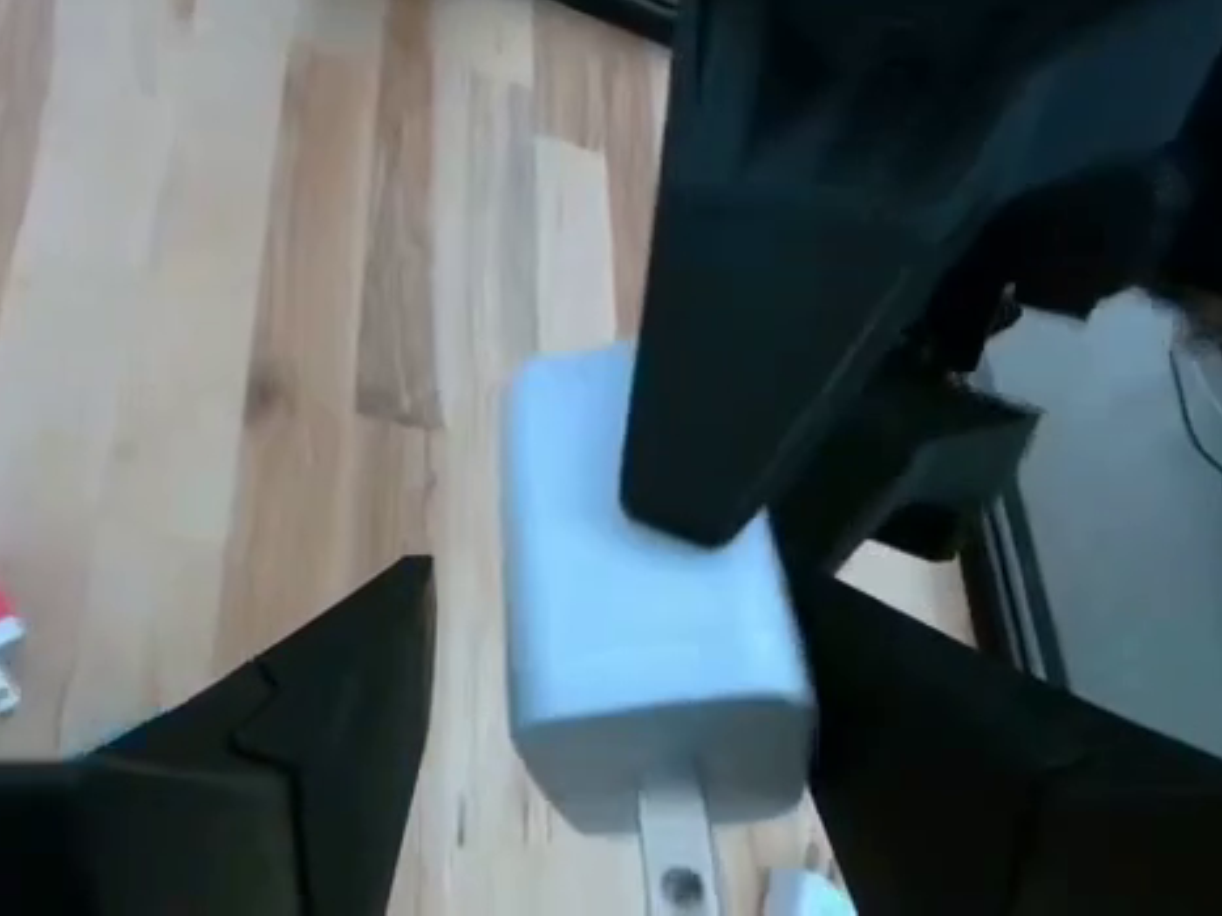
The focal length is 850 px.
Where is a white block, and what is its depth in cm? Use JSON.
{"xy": [660, 689], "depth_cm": 8.3}
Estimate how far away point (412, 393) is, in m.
0.368
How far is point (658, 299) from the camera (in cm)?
9.1
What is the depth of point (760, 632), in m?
0.085
